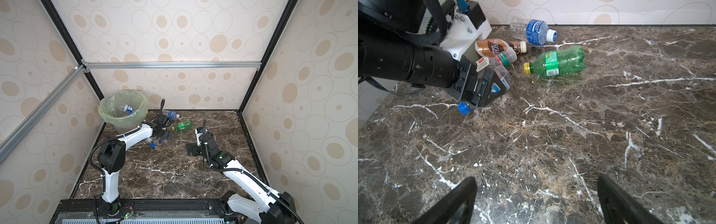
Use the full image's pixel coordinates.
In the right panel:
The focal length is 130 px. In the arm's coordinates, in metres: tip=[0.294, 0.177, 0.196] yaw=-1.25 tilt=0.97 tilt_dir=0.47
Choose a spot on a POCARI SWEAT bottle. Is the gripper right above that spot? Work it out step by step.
POCARI SWEAT bottle: at (533, 31)
Where the gripper would land: (554, 182)
Error right in the image ≈ -0.032 m
Error up in the image ≈ 0.379 m
Image right, in the arm's axes = (cos(yaw), sin(yaw)) = (cos(-1.25), sin(-1.25)) = (0.315, -0.949)
Image up, in the arm's axes = (-sin(yaw), cos(yaw)) = (0.949, 0.315)
Move = error right × image right + error up × image up = -0.032 × (0.315, -0.949) + 0.379 × (0.949, 0.315) = (0.350, 0.150) m
Goal = tip + move = (0.294, 0.177) + (0.350, 0.150) = (0.644, 0.327) m
Length of the move = √(0.350² + 0.150²) = 0.381 m
Lined up (within 0.02 m)? 0.381 ≥ 0.02, so no
